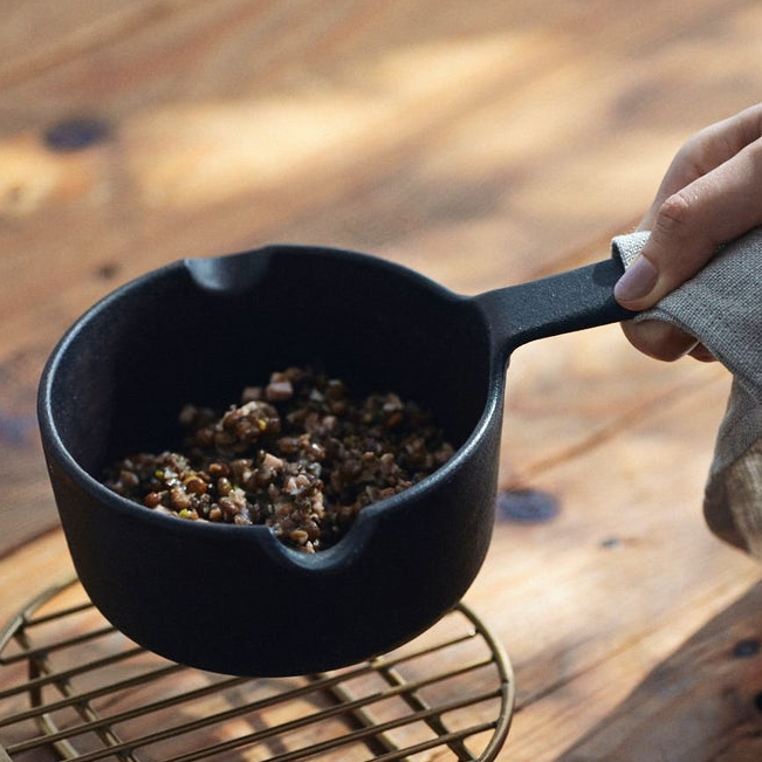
[request] Identify whichever of the surface at column 583, row 510 and the pan handle at column 554, row 303 lies farther from the camera.
[reply] The surface at column 583, row 510.
[request] Identify whichever of the surface at column 131, row 584 and the surface at column 36, row 193 lies farther from the camera.
[reply] The surface at column 36, row 193.
[request] Is the gap between the camera and the metal wire of rack at column 237, row 736 smaller than 2000 mm?
[reply] Yes.
[request] what depth is the surface at column 180, row 376 at
A rough figure will do.
[reply] 866 mm.
[request] Estimate the real-world distance between the surface at column 583, row 510 and the pan handle at column 554, row 303. A rough figure will do.
[reply] 192 mm.
[request] How distant is the metal wire of rack at column 237, row 736 from the surface at column 180, row 376? A rough figure will do.
[reply] 135 mm.
[request] How much distance lies between the surface at column 131, row 584 and the surface at column 36, row 193, point to point? A rough figure will do.
[reply] 420 mm.
